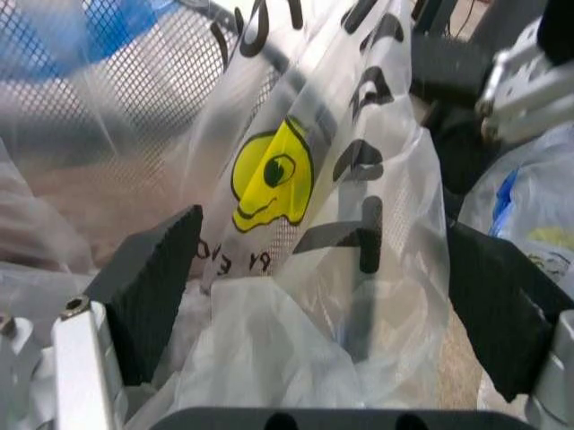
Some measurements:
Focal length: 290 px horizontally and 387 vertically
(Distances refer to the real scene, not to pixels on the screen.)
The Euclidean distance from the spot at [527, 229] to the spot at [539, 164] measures seventy-nine millimetres.
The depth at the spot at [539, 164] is four hundred fifty-five millimetres.
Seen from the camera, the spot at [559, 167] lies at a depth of four hundred thirty-four millimetres.
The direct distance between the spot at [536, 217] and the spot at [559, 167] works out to sixty-two millimetres.
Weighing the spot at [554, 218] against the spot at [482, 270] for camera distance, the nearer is the spot at [482, 270].
